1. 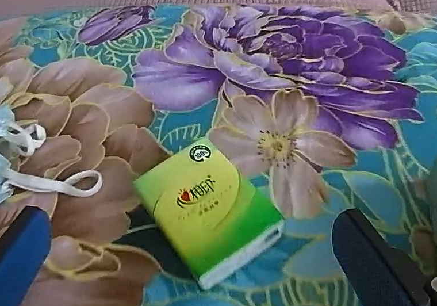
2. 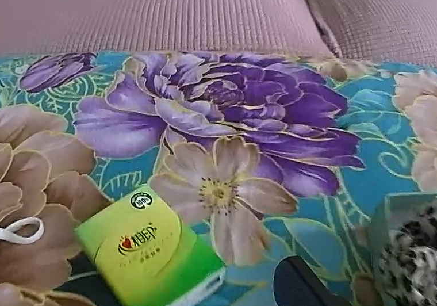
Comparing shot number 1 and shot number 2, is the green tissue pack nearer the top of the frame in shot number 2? No
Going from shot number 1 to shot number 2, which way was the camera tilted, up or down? Up
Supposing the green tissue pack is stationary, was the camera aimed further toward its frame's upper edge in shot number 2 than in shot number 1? Yes
